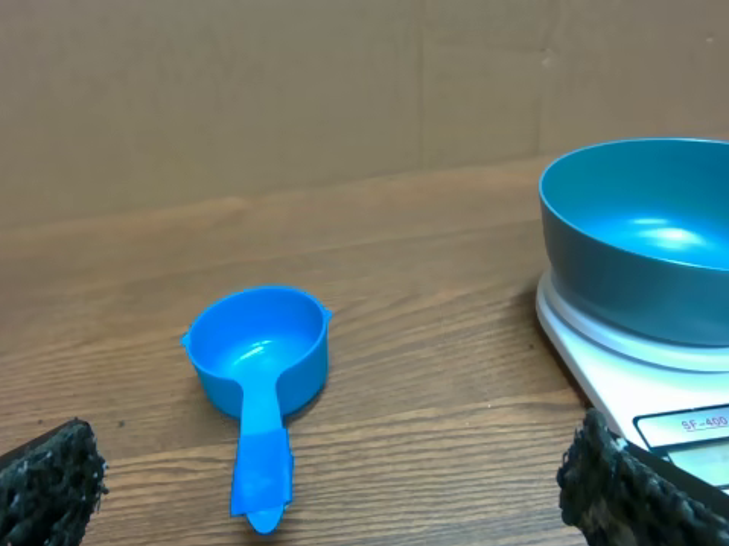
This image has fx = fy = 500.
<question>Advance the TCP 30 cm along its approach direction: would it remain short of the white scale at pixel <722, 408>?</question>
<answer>no</answer>
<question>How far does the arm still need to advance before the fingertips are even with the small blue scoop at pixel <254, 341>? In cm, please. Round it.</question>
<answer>22 cm or so.</answer>
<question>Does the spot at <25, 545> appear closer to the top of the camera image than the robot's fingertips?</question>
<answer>No.</answer>
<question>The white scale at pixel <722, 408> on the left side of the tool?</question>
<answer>no</answer>
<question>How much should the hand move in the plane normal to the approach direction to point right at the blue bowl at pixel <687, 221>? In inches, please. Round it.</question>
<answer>The sideways and vertical offset from the gripper's axis to the blue bowl at pixel <687, 221> is 10 in right and 2 in down.</answer>
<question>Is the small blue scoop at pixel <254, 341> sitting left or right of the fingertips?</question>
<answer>Confirmed: left.</answer>
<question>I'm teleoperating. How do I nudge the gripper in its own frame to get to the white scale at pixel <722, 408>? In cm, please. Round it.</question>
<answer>Measured from the fingertips in the end effector's frame, the white scale at pixel <722, 408> lies 20 cm right, 10 cm down and 13 cm forward.</answer>
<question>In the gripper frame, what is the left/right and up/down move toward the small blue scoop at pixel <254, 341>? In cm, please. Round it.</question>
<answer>The alignment correction needed for the small blue scoop at pixel <254, 341> in the end effector's frame is 6 cm left and 12 cm down.</answer>
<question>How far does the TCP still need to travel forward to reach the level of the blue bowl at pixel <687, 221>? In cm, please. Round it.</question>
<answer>About 26 cm.</answer>
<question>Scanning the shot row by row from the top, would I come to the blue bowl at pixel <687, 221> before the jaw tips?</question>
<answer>Yes.</answer>
